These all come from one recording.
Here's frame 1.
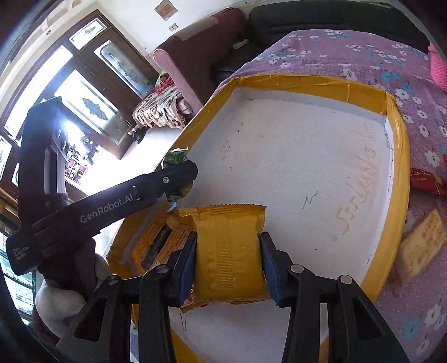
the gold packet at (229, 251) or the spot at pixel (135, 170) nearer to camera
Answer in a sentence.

The gold packet at (229, 251) is closest.

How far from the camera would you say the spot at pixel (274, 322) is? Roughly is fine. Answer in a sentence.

That's 10 cm.

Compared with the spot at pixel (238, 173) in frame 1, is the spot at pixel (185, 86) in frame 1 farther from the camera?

yes

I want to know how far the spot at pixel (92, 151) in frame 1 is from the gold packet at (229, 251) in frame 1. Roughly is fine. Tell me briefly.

Around 500 cm.

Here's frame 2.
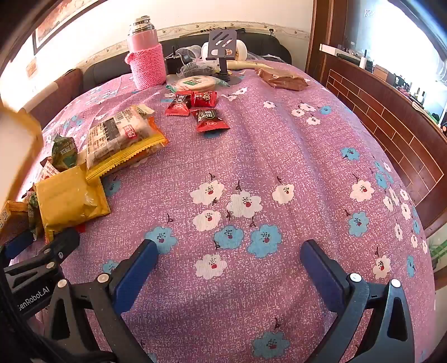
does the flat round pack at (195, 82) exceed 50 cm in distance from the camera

no

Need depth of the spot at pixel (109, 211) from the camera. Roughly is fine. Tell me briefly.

13 cm or so.

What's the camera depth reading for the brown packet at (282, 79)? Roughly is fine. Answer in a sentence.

I'd estimate 26 cm.

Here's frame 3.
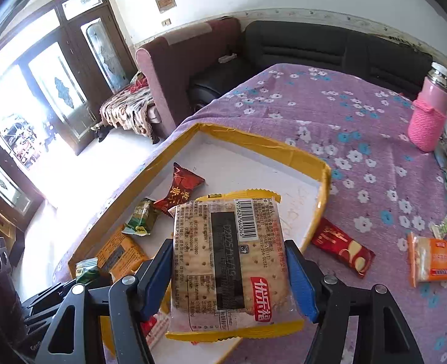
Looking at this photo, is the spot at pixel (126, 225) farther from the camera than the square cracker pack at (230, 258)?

yes

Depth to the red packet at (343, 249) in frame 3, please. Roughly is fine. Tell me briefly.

17 cm or so.

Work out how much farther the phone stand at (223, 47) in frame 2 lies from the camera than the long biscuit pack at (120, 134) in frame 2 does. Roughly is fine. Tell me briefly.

12 cm farther.

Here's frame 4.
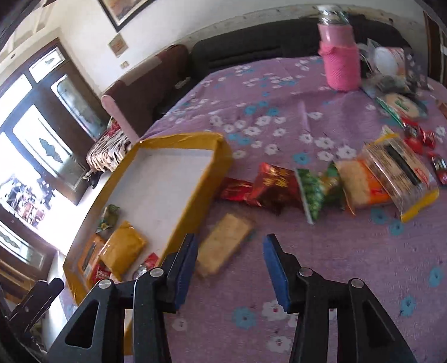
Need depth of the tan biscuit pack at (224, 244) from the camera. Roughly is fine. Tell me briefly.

About 18 cm from the camera.

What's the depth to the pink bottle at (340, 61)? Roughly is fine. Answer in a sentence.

The camera is 23 cm from the pink bottle at (340, 61).

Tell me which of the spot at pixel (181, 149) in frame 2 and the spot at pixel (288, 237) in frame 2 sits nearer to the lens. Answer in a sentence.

The closer one is the spot at pixel (288, 237) in frame 2.

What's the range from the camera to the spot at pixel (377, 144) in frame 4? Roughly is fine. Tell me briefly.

Estimated at 15 cm.

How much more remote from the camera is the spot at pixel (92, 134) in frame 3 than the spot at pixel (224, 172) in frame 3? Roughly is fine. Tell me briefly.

by 215 cm

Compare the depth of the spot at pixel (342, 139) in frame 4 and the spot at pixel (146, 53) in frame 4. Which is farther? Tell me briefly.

the spot at pixel (146, 53) in frame 4

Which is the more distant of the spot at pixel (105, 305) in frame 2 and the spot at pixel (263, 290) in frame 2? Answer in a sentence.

The farther one is the spot at pixel (263, 290) in frame 2.

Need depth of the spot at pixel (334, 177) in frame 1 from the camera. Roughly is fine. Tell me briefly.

Close to 14 cm.

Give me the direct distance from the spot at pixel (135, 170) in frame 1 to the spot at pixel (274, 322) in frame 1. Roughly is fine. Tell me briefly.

Around 231 cm.

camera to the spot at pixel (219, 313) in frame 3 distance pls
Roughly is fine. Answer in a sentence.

Its depth is about 8 cm.

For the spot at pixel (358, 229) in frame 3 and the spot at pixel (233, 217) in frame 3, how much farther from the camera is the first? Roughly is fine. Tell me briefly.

Looks like 6 cm.

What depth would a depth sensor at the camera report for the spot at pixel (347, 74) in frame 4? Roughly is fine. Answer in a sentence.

That's 25 cm.

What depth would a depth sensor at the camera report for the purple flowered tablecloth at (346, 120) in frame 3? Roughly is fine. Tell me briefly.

31 cm, roughly.

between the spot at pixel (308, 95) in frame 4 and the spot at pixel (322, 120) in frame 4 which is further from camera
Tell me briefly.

The spot at pixel (308, 95) in frame 4, by depth.

